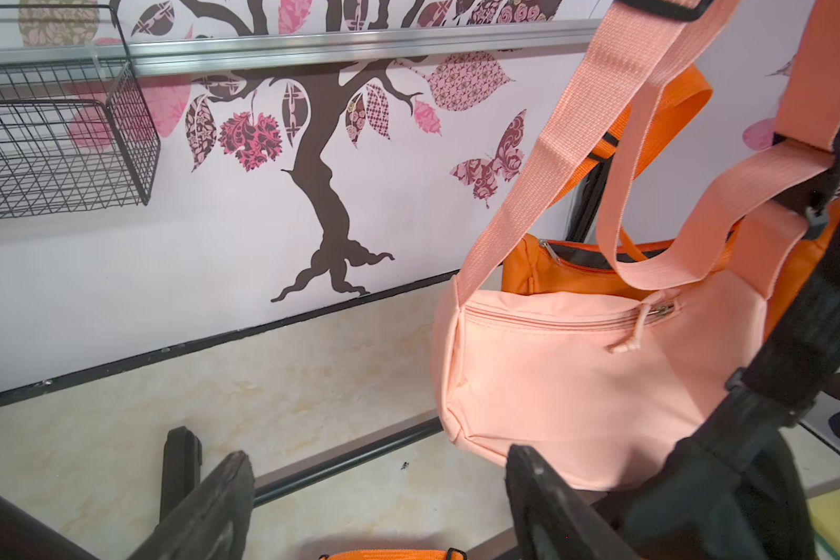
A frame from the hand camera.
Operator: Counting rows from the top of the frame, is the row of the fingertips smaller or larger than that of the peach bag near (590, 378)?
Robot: larger
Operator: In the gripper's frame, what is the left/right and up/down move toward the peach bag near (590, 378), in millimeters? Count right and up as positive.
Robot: [178, -116]
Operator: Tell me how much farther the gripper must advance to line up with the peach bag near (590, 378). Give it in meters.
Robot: 0.160
